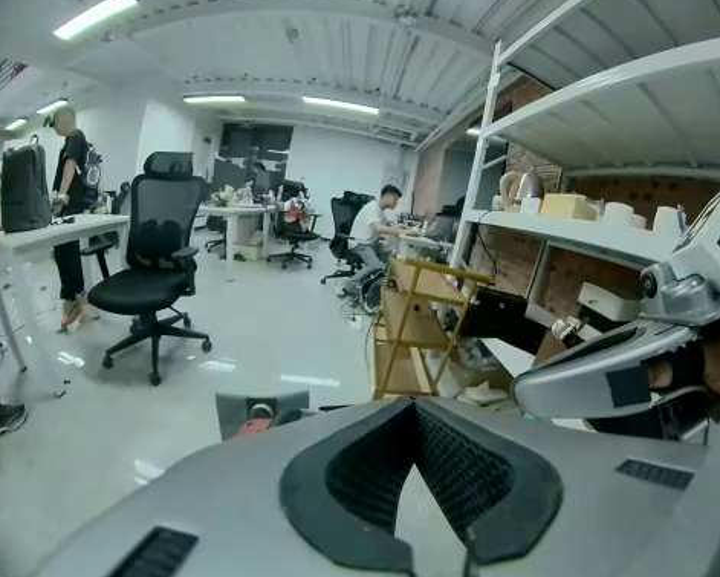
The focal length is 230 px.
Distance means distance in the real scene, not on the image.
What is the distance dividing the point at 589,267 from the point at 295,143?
548.2 cm

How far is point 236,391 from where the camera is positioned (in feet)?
3.649

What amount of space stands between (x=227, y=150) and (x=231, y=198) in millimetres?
3165

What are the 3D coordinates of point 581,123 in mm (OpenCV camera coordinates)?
(696, -560, 437)

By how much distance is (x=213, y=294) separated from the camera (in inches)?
83.34

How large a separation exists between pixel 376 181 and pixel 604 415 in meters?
5.295

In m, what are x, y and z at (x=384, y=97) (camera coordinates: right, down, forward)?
(0.265, -3.150, 3.159)

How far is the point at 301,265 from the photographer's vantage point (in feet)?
11.094

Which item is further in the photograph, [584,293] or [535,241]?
[535,241]

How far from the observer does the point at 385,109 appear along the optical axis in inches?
128.12

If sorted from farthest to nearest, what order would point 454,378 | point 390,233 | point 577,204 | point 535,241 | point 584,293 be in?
1. point 390,233
2. point 535,241
3. point 454,378
4. point 584,293
5. point 577,204

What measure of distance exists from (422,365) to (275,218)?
279.9 cm

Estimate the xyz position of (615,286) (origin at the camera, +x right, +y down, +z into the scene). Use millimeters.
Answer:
(1136, -2, 656)

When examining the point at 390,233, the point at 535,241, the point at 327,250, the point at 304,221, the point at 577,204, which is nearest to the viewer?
the point at 577,204

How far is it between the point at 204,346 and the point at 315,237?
227.1cm

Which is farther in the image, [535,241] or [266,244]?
[266,244]

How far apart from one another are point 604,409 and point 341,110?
5029mm

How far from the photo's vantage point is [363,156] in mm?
4630

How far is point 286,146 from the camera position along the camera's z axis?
15.243 feet

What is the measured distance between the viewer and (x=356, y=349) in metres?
1.605

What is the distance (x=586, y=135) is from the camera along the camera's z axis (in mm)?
492

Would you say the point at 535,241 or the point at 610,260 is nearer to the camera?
the point at 610,260

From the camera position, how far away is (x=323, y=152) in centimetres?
461.3
